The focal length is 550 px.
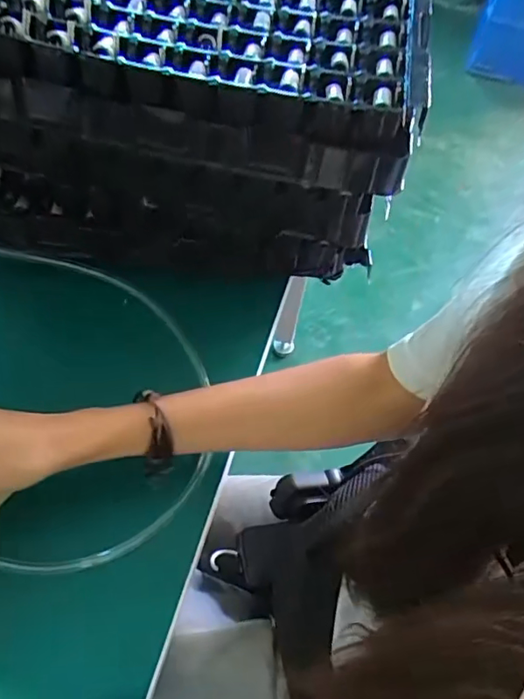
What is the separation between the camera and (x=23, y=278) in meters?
0.522

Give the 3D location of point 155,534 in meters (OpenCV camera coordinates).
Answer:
(-0.079, 0.138, 0.396)

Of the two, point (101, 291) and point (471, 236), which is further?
point (471, 236)

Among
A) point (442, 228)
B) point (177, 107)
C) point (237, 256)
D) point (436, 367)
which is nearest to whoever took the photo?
point (436, 367)

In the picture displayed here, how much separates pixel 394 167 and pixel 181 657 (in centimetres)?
40.5

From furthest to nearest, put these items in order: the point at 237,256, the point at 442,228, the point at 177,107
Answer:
1. the point at 442,228
2. the point at 237,256
3. the point at 177,107

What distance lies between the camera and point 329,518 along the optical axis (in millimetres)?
449

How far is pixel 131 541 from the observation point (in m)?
0.392

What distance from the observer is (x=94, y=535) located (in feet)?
1.295

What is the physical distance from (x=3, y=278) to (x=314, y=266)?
28.9 cm

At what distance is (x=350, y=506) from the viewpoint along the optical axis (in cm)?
44.5

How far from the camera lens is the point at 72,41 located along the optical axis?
39.2 cm

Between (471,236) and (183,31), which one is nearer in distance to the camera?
(183,31)

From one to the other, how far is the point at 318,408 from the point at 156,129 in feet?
0.751

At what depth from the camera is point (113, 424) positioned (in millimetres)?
366

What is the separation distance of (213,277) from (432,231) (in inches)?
56.12

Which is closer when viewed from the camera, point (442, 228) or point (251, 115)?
point (251, 115)

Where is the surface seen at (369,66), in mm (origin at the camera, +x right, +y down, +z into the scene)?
(76, -199, 416)

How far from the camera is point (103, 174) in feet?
1.456

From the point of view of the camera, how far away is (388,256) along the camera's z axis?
167.7cm

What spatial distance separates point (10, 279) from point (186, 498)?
27.5 centimetres

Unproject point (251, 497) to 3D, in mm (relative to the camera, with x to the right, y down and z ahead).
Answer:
(-12, 162, 588)

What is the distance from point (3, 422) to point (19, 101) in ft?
0.757
